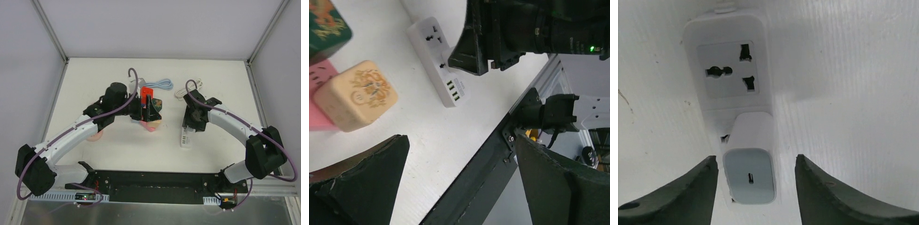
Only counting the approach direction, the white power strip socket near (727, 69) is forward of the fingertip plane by 4.2 cm.
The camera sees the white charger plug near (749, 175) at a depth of 13.8 cm.
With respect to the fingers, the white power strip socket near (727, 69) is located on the left.
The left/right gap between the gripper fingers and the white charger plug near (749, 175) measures 0.2 cm to the left.
